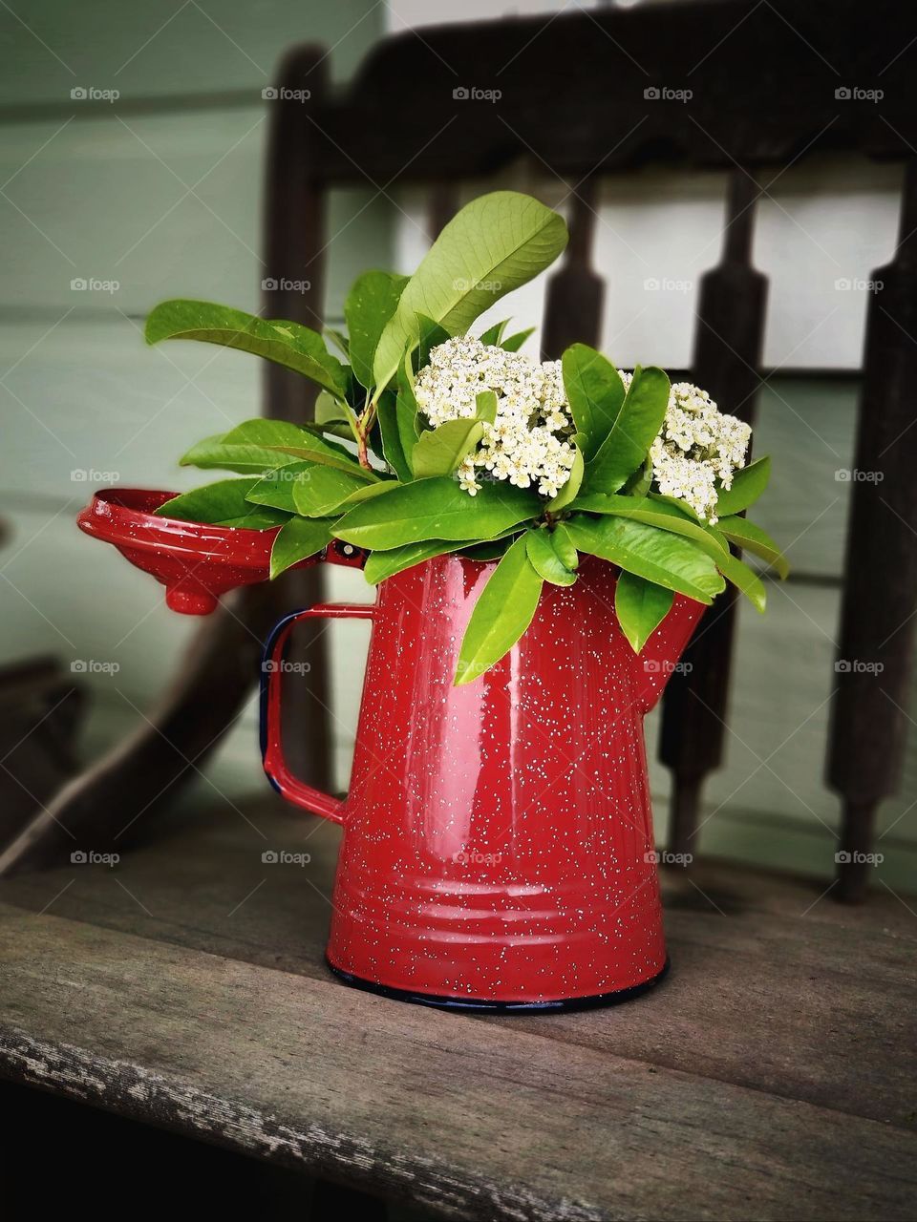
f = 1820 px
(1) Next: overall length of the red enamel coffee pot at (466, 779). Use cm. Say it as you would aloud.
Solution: Thirty centimetres.
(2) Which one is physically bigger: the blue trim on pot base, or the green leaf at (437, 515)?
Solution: The blue trim on pot base.
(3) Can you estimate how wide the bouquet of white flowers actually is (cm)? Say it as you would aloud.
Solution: Twenty-seven centimetres.
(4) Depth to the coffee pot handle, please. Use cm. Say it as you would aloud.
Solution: Eighty-three centimetres.
